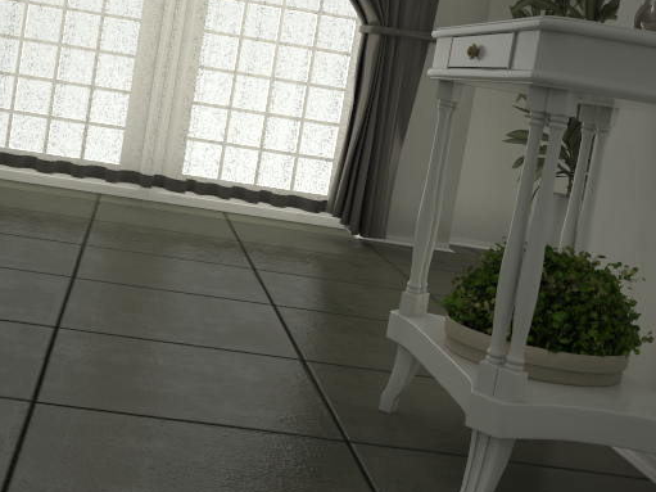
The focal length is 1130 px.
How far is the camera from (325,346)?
292cm

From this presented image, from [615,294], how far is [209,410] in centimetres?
79

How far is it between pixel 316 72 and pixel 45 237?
1700 mm

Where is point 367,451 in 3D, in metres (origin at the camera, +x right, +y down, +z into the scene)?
(0.07, 0.38, 2.12)

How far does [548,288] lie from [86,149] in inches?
127

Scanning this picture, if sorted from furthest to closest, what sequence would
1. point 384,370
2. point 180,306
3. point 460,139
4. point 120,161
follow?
point 460,139 > point 120,161 > point 180,306 > point 384,370

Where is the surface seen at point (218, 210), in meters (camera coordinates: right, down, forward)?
(-0.52, -0.17, 5.34)

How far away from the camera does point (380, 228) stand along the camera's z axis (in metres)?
5.01

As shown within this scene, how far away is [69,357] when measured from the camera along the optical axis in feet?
7.82

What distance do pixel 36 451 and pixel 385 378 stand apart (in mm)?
1070

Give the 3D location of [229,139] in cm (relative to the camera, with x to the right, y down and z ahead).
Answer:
(-44, -47, 498)

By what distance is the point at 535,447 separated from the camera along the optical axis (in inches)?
92.3

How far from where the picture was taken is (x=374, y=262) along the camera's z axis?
4.53m

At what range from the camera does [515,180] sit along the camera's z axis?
5.61m

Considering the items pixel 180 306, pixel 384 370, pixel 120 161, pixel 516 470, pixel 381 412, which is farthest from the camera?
pixel 120 161

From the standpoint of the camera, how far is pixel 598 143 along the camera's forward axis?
2.38 m

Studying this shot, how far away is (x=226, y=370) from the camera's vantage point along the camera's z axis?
251 cm

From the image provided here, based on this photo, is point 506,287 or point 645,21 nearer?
point 506,287

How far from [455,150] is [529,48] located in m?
3.47

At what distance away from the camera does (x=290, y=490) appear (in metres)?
1.85

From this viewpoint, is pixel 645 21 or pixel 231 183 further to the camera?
pixel 231 183

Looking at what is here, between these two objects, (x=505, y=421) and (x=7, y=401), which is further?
(x=7, y=401)

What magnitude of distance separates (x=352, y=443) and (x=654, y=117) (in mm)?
995
